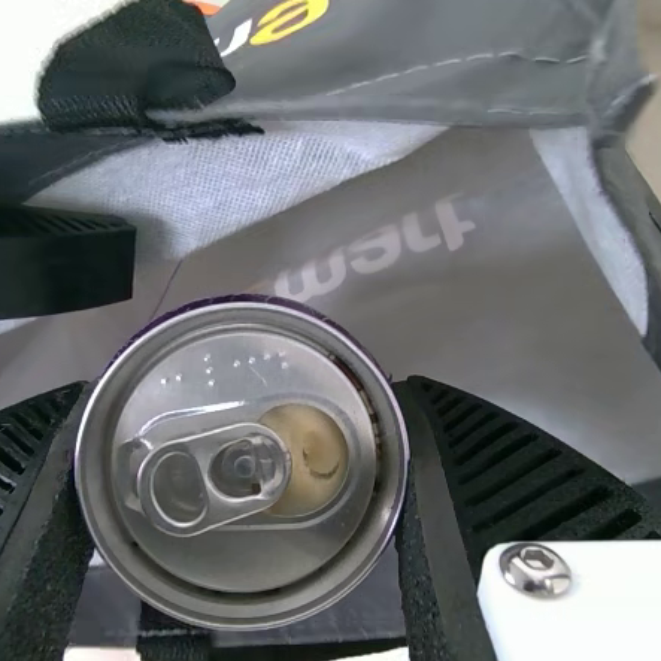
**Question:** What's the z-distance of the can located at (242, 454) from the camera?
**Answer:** 94 millimeters

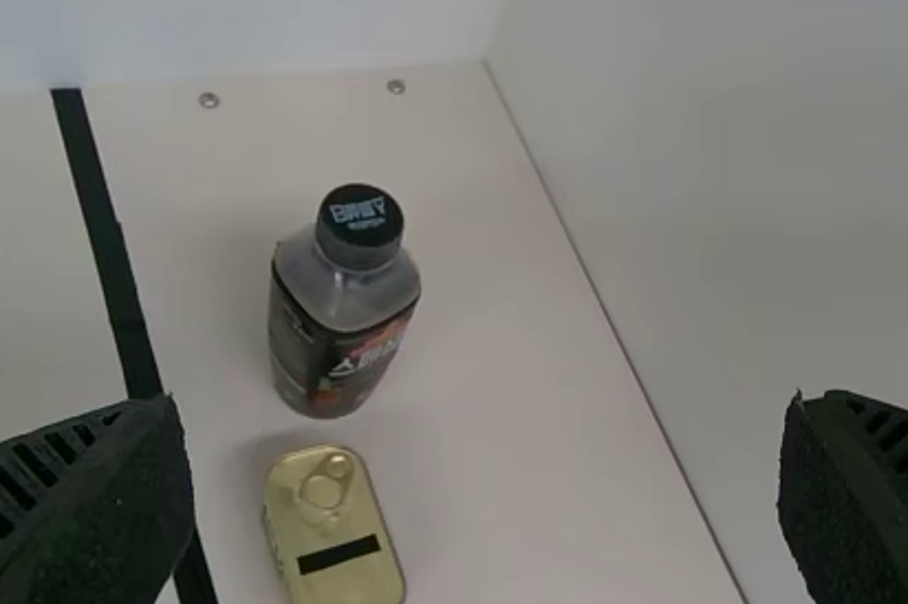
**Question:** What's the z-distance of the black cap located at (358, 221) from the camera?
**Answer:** 404 millimeters

